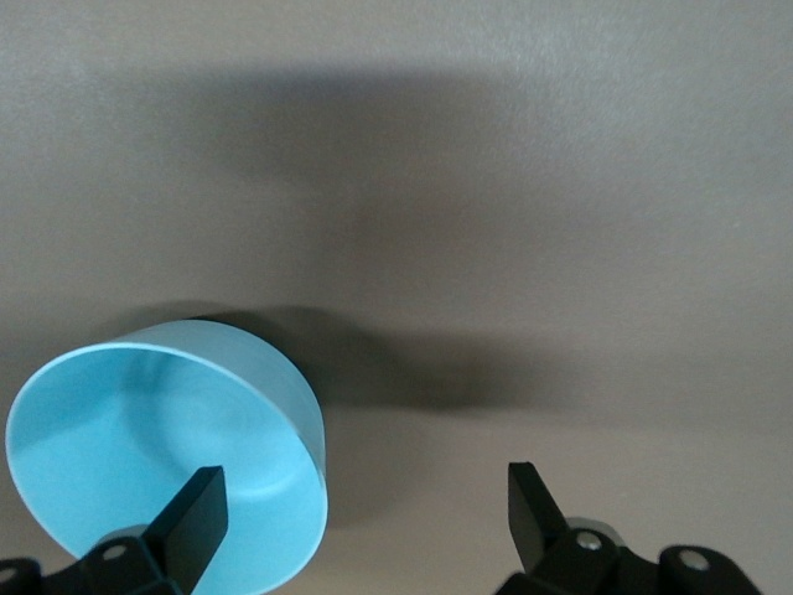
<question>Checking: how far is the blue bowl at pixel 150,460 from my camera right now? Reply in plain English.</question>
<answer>The depth is 22.1 centimeters.</answer>
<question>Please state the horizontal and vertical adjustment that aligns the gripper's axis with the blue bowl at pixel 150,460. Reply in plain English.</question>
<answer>It's 10.4 centimeters left and 2.2 centimeters down in the gripper's frame.</answer>
